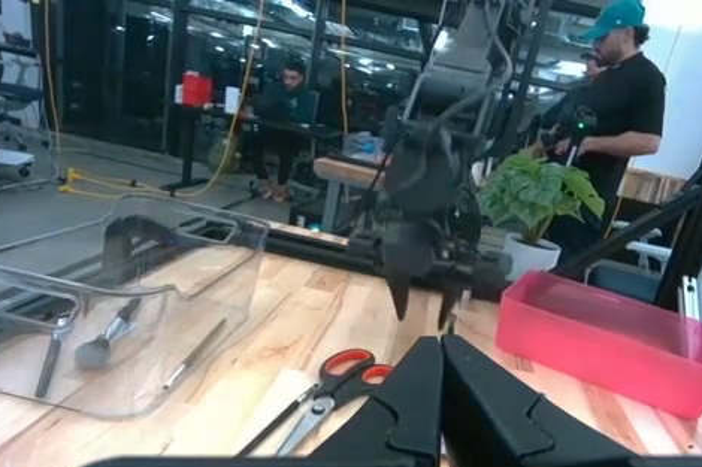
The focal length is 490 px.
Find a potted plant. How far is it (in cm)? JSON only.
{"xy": [532, 187], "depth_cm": 78.8}
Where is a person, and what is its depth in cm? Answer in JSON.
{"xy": [622, 90], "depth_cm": 191.9}
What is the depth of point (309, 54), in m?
4.001
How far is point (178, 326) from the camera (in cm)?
37.9
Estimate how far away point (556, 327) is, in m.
0.588
